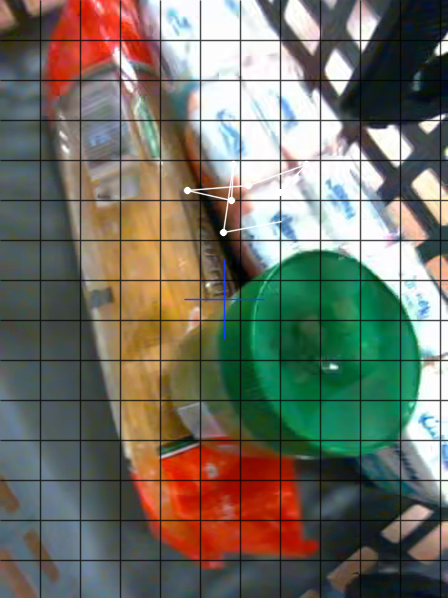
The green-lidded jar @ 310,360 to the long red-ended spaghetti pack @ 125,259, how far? 11.8 cm
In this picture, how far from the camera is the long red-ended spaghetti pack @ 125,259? 19.2 cm
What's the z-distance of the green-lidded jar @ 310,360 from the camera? 10.1 cm
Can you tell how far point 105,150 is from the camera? 20.3 cm
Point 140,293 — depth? 18.7 cm
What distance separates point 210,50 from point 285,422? 17.4 cm
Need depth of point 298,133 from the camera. 18.6 cm
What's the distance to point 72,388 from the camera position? 22.2 cm
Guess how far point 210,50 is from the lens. 19.3 cm
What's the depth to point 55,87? 22.3 cm
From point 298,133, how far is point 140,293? 10.1 cm
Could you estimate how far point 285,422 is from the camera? 9.4 cm
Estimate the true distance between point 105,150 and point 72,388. 12.6 cm
